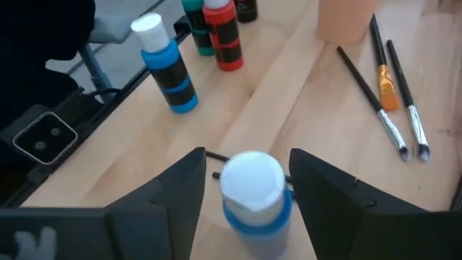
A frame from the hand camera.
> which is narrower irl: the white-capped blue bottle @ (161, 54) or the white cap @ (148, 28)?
white cap
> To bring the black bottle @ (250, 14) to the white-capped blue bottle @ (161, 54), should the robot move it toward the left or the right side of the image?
left
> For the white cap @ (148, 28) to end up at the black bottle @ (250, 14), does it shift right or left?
right
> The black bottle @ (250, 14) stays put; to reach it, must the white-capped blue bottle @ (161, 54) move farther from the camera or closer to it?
farther
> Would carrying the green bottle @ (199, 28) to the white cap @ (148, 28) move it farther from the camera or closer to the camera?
closer
